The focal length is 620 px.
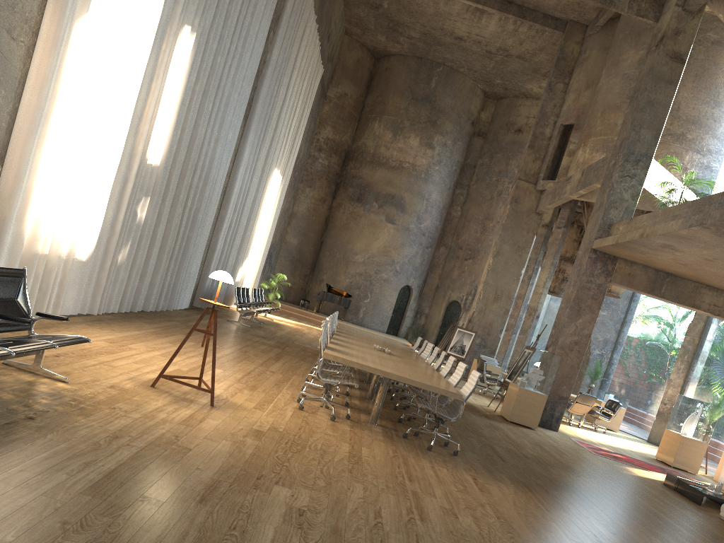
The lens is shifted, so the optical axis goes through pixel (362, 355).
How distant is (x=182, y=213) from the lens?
11414mm

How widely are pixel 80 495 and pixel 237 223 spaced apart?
1354 cm

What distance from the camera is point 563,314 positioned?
43.3ft

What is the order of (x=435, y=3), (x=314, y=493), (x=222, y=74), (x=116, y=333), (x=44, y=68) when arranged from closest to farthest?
(x=314, y=493) → (x=44, y=68) → (x=116, y=333) → (x=222, y=74) → (x=435, y=3)

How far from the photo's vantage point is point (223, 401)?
21.1 feet

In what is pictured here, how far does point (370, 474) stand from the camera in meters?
5.40

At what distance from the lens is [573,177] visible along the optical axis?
16.7m

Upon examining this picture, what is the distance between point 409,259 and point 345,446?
21.1 meters

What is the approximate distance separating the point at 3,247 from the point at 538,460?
7.12 metres

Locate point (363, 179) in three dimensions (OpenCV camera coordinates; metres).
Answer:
(0.07, -7.41, 26.21)

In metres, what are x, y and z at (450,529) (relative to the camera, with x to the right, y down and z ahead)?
(0.65, 1.29, 4.60)

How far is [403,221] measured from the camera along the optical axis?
1025 inches

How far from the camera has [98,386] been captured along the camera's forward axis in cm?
549

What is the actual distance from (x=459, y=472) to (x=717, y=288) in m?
9.27

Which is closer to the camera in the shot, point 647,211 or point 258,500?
point 258,500

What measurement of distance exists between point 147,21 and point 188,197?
3943 millimetres

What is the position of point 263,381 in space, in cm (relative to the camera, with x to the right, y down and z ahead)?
(-131, 34, 826)

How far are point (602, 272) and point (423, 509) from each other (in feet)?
31.5

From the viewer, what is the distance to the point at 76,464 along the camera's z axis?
3.66 meters

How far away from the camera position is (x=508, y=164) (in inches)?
1031

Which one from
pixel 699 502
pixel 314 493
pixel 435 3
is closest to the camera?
pixel 314 493

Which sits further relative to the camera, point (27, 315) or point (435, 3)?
point (435, 3)

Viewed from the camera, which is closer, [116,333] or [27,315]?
[27,315]
